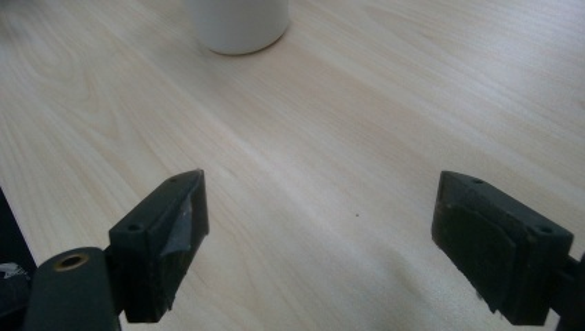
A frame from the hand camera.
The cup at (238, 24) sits 8 in from the camera.
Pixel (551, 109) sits 6 in from the camera.
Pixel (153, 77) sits 8 in from the camera.
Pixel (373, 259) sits 5 in from the camera.
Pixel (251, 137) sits 7 in from the camera.
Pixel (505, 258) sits 3 in from the camera.
